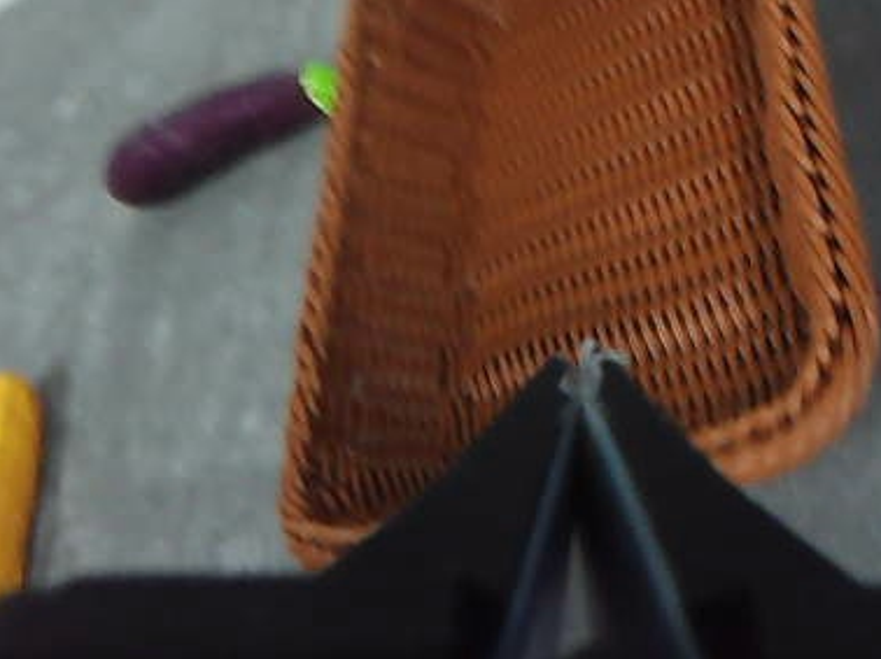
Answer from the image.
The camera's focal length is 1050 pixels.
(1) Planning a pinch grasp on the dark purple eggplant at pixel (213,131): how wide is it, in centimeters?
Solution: 3.6
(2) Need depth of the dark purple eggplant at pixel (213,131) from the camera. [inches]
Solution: 20.4
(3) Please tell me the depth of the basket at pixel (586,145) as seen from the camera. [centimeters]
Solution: 39.6
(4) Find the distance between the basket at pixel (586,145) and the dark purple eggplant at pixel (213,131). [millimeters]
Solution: 222
